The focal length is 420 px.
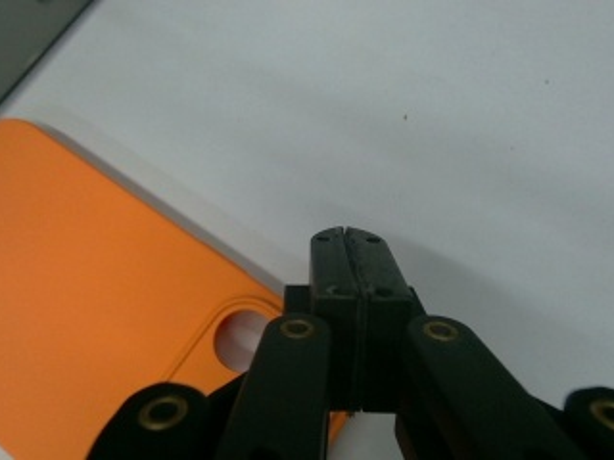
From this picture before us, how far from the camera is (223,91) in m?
0.159

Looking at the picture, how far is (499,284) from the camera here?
135 mm

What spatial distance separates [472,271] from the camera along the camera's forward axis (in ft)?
0.446

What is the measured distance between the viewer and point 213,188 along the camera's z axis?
0.480 ft

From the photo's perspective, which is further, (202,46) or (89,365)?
(202,46)

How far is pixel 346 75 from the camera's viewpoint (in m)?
0.162

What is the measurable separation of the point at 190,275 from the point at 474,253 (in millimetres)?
92

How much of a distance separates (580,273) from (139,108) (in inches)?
6.50

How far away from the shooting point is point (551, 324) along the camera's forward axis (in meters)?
0.130

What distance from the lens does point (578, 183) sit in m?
0.146

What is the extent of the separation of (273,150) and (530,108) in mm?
97

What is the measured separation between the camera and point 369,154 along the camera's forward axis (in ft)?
0.494

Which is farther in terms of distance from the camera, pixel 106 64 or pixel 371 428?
pixel 106 64

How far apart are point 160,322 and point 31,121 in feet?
0.311

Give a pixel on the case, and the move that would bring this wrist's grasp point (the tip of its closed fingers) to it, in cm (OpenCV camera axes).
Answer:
(70, 296), offset (-8.3, 1.5, 1.8)

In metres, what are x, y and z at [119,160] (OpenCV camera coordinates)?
(-0.068, -0.025, 0.150)

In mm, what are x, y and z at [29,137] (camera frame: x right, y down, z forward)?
(-99, -33, 147)

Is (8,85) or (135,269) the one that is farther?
(8,85)
